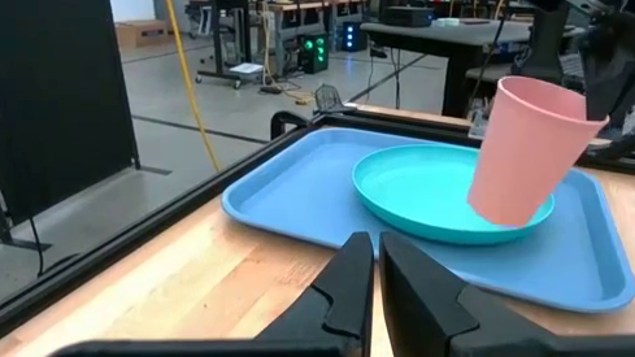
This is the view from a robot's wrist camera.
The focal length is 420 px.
Can you tell if the spot at pixel 347,178 is more than 90cm away from the camera? Answer yes or no.
Answer: no
ok so the spot at pixel 369,264 and the spot at pixel 535,100, which one is further away from the camera in this shot
Answer: the spot at pixel 535,100
Tell me how far it is between the spot at pixel 479,178 and the spot at pixel 347,178.
Answer: 27.3cm
How far away does the spot at pixel 29,85 sit from the point where this was shot?
Answer: 193.9cm
what is distance of the spot at pixel 377,313 to the camera
Answer: 37.3cm
Find how much deeper the spot at pixel 73,161 is than the spot at pixel 479,178 in this image.
Answer: 185.1cm
Please compute the straight-line distance between the spot at pixel 535,100 and the spot at pixel 369,264.
Answer: 32.2cm
